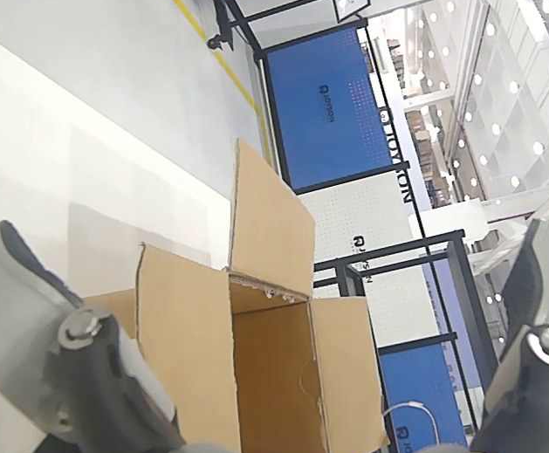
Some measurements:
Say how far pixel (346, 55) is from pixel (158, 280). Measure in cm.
389.0
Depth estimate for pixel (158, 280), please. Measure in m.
0.243
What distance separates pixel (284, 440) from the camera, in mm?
586
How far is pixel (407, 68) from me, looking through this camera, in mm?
5311
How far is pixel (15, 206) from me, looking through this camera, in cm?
36.3
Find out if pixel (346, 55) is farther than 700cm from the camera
no
